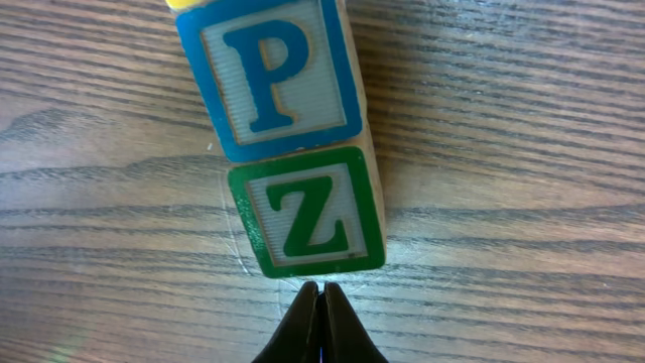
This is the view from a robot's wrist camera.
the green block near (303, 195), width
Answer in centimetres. I'd say 3 centimetres.
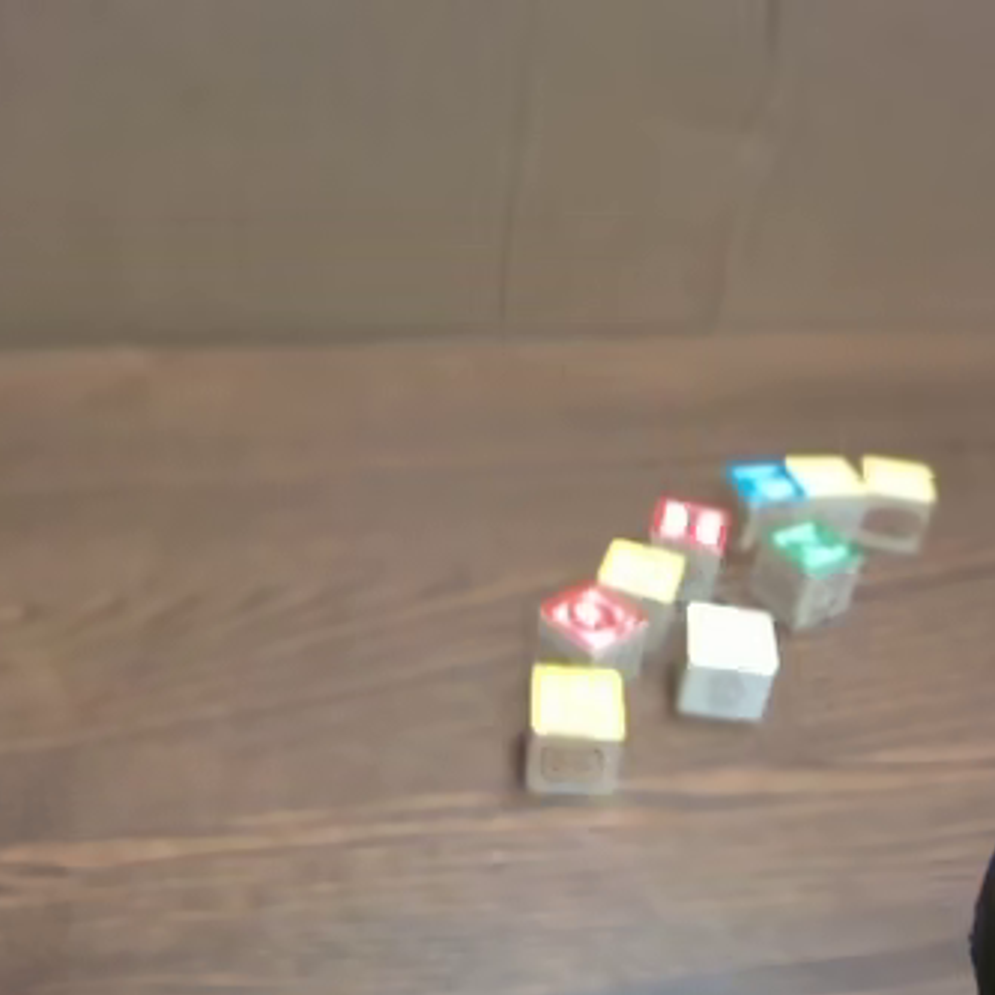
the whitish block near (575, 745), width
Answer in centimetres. I'd say 3 centimetres.
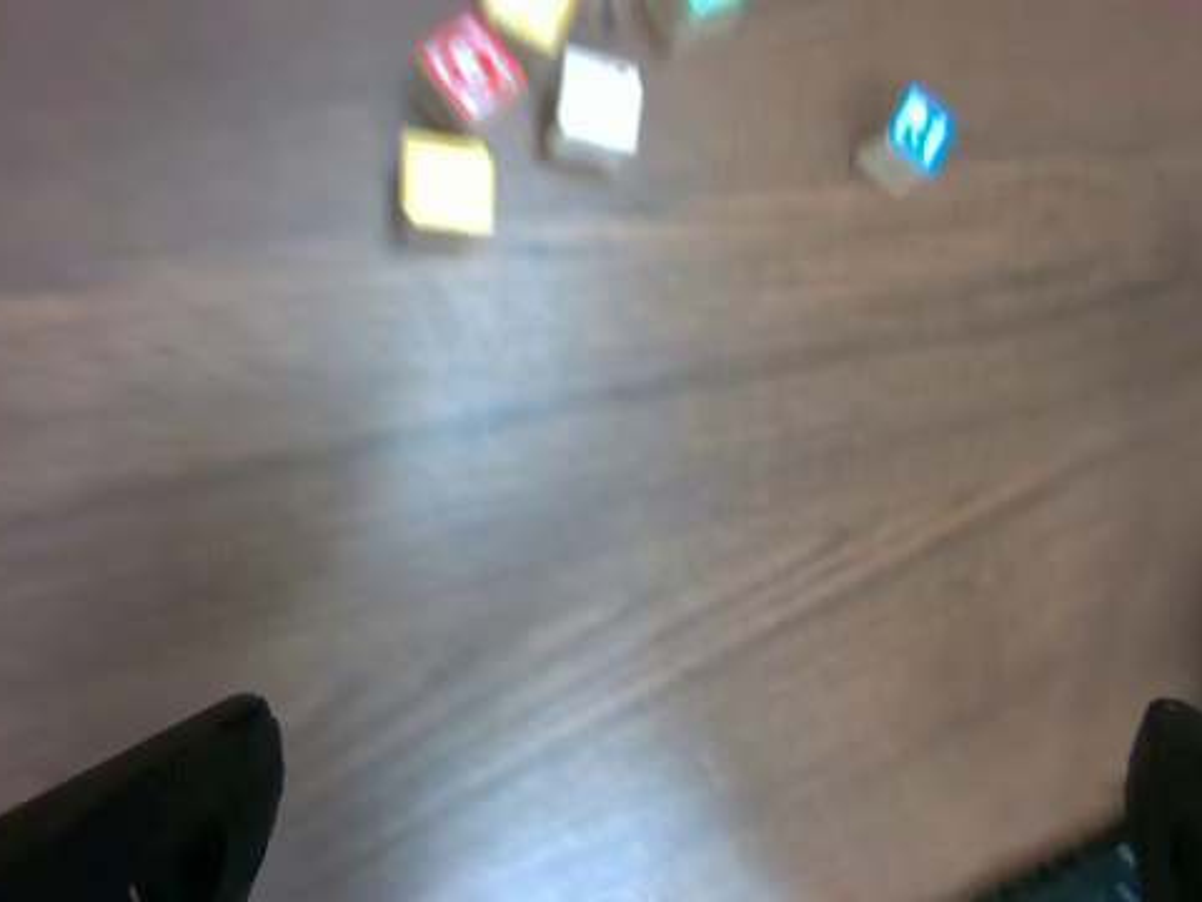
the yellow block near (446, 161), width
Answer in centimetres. I'd say 3 centimetres.
